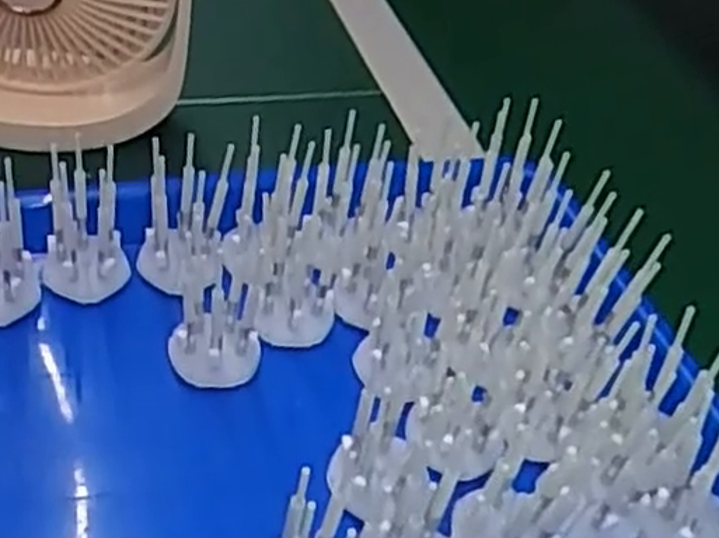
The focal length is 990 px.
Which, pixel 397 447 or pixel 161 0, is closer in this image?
pixel 397 447

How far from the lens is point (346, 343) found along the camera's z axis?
17.72 inches

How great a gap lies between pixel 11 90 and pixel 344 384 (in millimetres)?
247

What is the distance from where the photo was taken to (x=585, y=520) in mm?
394

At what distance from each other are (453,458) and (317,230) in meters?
0.128

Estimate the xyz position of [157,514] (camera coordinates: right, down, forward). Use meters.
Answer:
(-0.078, 0.094, 0.373)

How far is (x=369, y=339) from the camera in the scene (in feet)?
1.433

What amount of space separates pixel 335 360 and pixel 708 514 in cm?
15.6

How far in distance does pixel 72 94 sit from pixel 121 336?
0.162m

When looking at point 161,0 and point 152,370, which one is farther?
point 161,0

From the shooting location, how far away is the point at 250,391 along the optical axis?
41.8 cm

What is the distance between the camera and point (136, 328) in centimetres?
42.9

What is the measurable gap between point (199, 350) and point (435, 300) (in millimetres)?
109

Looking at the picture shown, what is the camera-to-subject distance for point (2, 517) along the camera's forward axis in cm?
35.9

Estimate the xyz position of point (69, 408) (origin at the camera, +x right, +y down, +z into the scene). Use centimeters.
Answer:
(-12.2, 5.9, 40.4)

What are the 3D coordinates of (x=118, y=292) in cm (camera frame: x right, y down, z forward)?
(-11.0, 1.1, 43.9)

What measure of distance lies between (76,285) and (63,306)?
1.1 centimetres

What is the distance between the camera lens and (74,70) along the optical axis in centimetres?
51.1

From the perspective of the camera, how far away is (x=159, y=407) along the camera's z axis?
408 mm

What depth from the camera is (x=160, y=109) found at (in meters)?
0.520
